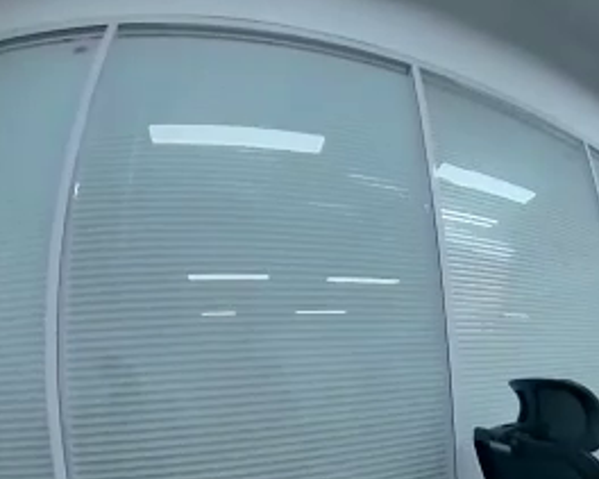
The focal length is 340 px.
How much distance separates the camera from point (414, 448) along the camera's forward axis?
77.4 centimetres

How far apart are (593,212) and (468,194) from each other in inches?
32.81

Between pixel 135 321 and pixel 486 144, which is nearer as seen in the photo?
pixel 135 321

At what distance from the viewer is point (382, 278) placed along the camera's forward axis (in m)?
0.963

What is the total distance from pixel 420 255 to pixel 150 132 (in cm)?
85.3

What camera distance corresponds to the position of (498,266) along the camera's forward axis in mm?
1076

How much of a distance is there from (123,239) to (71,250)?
0.136m

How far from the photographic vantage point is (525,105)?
146.3 cm

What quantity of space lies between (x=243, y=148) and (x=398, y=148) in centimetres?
49.2

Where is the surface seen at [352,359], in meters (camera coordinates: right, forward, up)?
(0.135, 0.851, -0.308)

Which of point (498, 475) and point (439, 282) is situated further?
point (439, 282)

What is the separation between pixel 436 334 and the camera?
3.042 ft

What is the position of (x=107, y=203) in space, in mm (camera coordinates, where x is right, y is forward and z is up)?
(-494, 907, 117)

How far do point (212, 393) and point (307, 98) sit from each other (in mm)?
936

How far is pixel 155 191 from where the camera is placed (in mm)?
942

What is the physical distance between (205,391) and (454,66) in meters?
1.586

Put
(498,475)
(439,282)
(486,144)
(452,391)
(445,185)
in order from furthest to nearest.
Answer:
(486,144) > (445,185) > (439,282) > (452,391) > (498,475)

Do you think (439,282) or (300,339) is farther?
(439,282)

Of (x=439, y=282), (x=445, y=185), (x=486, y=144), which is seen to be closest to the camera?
(x=439, y=282)

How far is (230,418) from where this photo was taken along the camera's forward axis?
29.09 inches

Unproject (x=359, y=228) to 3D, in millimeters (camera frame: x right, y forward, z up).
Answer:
(170, 1012, 36)

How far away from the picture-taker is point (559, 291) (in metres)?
1.115

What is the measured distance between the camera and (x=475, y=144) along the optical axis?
1.278 metres
